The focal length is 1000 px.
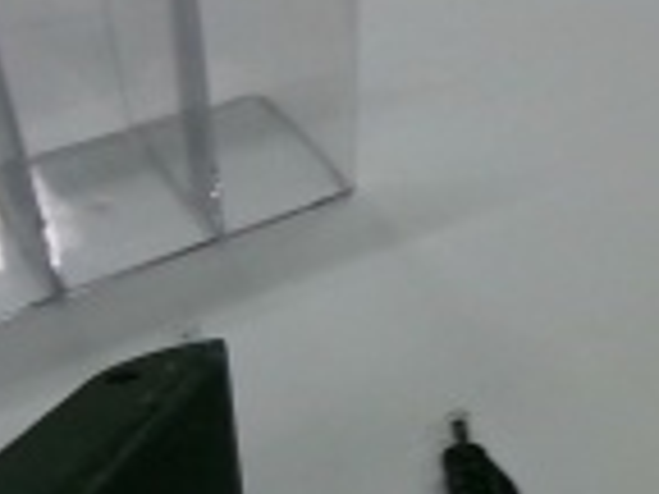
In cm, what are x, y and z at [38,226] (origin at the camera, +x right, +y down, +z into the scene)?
(-6.3, -0.4, 24.6)

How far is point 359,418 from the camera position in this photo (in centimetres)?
23.1

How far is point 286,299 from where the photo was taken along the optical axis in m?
0.260

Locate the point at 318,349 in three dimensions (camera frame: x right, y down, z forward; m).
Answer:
(-0.002, 0.025, 0.248)

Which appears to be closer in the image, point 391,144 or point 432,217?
point 432,217

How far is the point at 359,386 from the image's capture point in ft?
0.783

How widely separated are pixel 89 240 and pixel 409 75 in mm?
130

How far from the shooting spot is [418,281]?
10.45 inches

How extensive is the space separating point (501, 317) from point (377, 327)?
32mm

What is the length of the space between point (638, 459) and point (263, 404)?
8.7 centimetres

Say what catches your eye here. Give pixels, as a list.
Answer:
- clear box (16, 43)

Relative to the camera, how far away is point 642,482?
21.5 cm

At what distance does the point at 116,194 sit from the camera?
25.1 centimetres

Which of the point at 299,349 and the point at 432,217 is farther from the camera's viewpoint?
the point at 432,217

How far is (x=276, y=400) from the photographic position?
236 mm

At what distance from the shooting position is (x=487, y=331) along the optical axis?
251 millimetres

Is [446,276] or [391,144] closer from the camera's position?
[446,276]

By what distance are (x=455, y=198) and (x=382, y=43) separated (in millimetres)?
86
